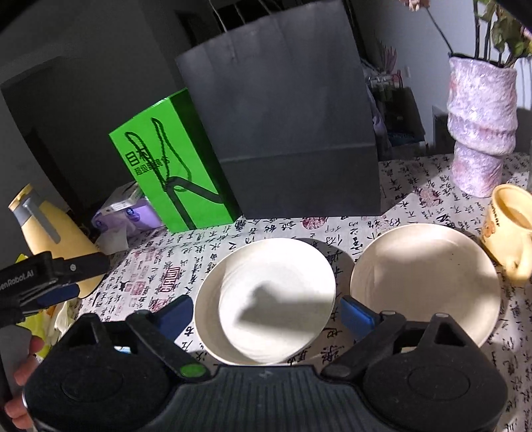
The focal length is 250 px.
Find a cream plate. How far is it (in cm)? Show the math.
Position in the image: (265, 302)
Edges: (203, 344), (326, 260)
Apparent size = √((326 - 203)² + (344 - 260)²) = 149 px
Real size ≈ 19.7 cm
Depth = focal length × real size / apparent size = 250 × 19.7 / 149 = 33.1 cm
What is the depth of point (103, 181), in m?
2.978
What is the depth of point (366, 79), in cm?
139.0
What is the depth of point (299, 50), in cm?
23.4
